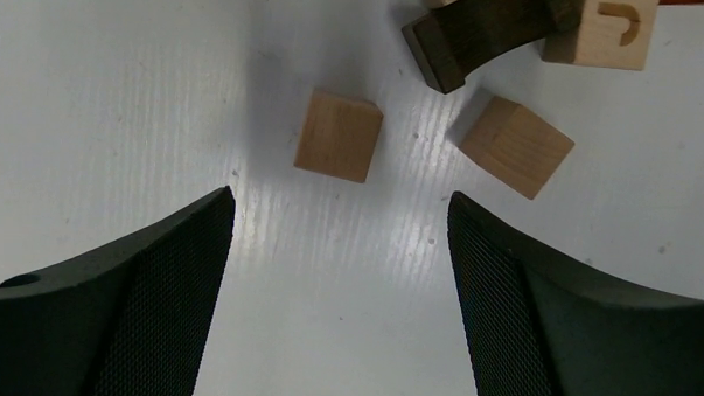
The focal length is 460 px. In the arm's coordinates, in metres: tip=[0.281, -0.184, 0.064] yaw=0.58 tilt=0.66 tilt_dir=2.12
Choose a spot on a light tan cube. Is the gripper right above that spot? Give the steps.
Light tan cube: pixel (611, 37)
Where the gripper would land: (340, 171)
Error right in the picture ≈ 0.106 m
Error up in the picture ≈ 0.054 m
Picture right, in the arm's axes = (cos(yaw), sin(yaw)) = (cos(0.58), sin(0.58)) = (0.836, 0.548)
Picture up, in the arm's axes = (-sin(yaw), cos(yaw)) = (-0.548, 0.836)
Move = error right * picture right + error up * picture up = 0.106 * (0.836, 0.548) + 0.054 * (-0.548, 0.836) = (0.059, 0.103) m
New position = tip + move = (0.281, -0.184) + (0.059, 0.103) = (0.340, -0.081) m
Length of the move = sqrt(0.059^2 + 0.103^2) = 0.119 m
Lined up (within 0.02 m)? 0.119 >= 0.02, so no
